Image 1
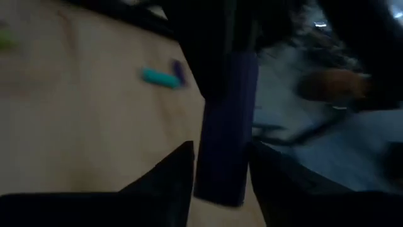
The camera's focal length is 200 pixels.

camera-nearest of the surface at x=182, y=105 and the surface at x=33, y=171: surface at x=33, y=171
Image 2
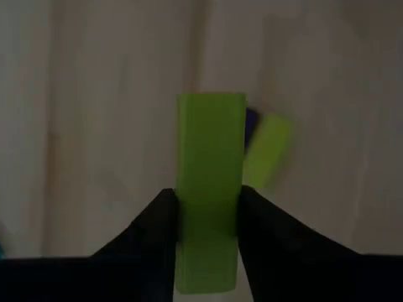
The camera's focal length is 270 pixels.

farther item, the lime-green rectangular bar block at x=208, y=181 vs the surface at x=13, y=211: surface at x=13, y=211
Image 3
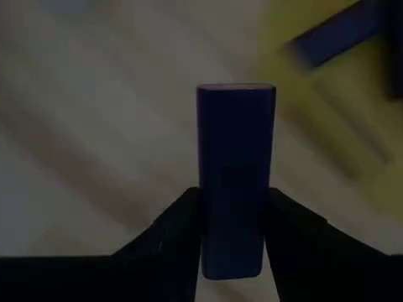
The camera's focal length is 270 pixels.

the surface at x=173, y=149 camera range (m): 0.19
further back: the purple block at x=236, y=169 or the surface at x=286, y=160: surface at x=286, y=160
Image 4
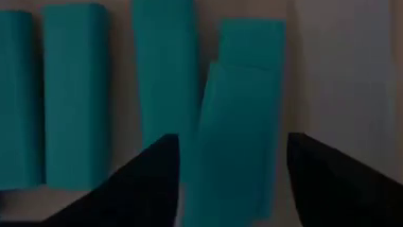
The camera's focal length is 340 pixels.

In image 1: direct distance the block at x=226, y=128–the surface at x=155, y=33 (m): 0.52
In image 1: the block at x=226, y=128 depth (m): 0.10
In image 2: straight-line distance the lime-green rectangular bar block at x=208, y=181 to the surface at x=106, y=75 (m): 0.18
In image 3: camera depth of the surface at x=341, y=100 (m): 0.19
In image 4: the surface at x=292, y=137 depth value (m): 0.11
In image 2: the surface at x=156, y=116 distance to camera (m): 0.24
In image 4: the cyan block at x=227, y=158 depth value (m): 0.12
